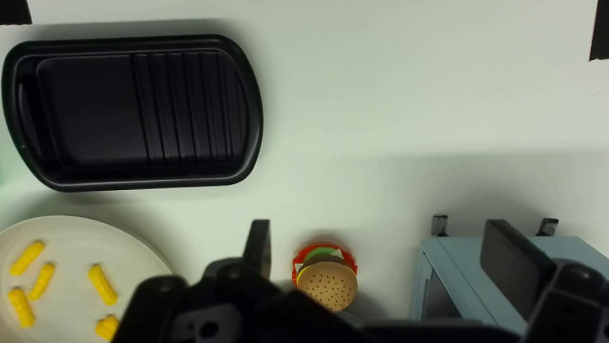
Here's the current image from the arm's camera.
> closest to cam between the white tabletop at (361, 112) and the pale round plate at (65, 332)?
Going with the white tabletop.
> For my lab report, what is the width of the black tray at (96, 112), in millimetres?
About 155 mm.
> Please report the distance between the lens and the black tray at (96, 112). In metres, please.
0.417 m, roughly.
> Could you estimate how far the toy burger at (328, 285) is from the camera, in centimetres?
43.2 cm from the camera.
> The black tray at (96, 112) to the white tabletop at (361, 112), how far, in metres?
About 0.283 m apart.
